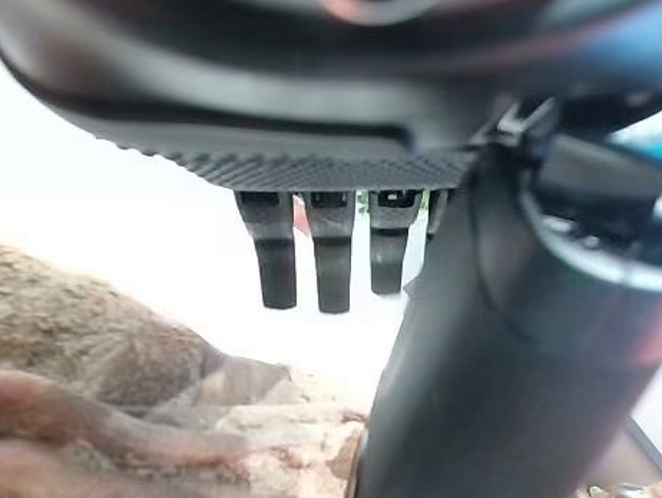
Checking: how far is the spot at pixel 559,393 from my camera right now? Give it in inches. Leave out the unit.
1.9
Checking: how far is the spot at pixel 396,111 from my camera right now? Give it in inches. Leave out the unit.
2.1
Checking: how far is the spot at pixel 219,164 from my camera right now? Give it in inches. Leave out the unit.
2.9
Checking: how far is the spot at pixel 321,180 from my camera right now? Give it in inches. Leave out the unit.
3.2
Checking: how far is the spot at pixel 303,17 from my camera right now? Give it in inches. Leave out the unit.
1.8
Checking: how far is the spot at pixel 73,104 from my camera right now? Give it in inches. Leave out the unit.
2.3
